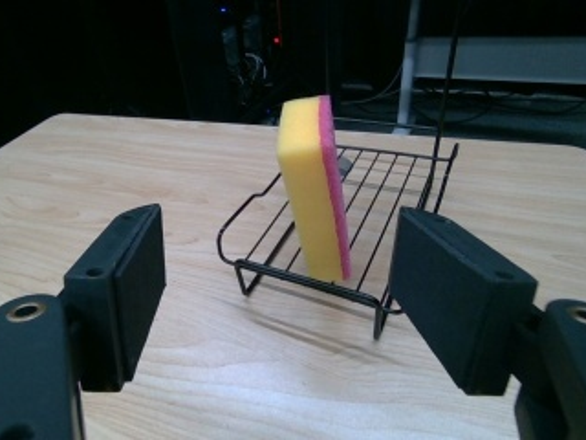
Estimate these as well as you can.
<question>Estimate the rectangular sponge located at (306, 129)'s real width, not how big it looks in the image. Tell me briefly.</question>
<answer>My estimate is 3.1 centimeters.</answer>
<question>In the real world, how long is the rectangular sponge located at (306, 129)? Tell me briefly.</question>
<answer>It's 12.2 centimeters long.</answer>
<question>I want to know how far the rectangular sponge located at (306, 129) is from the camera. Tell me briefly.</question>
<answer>Close to 22.9 centimeters.</answer>
